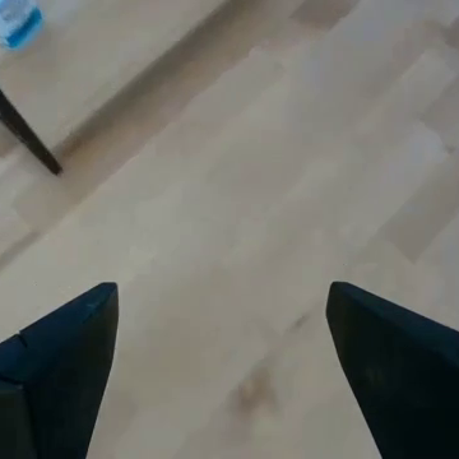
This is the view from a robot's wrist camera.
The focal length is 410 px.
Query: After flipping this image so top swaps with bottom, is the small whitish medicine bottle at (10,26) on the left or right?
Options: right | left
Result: left
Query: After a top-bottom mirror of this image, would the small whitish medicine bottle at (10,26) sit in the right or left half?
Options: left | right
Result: left
